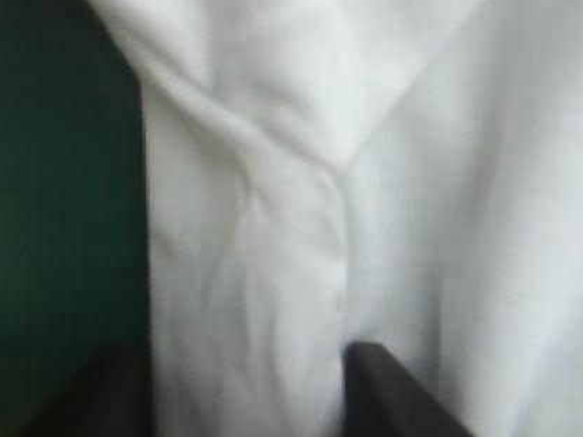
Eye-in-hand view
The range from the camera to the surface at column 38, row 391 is 11.9 cm.
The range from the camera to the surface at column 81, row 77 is 11.3 cm.
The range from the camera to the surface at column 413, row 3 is 10.3 cm.
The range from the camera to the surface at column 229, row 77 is 9.7 cm.
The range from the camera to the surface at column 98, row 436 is 8.9 cm.
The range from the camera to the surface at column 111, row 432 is 9.4 cm.
